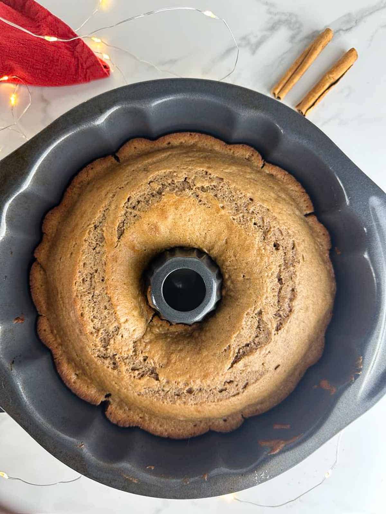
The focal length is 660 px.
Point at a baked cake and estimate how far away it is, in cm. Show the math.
Location: (209, 223)
Edges: (110, 419), (254, 151)
Span in the image = sqrt((254 - 110)^2 + (419 - 151)^2) = 304 px
Actual span ≈ 20.7 cm
Depth = focal length * actual span / span in the image = 660 * 20.7 / 304 = 44.9 cm
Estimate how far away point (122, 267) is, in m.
0.442
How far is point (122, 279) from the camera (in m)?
0.442
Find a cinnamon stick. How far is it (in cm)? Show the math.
Location: (301, 64)
Edges: (275, 97), (331, 30)
Span in the image = sqrt((331 - 275)^2 + (97 - 30)^2) = 87 px
Actual span ≈ 6.9 cm
Depth = focal length * actual span / span in the image = 660 * 6.9 / 87 = 52.3 cm
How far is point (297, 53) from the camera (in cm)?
52.8
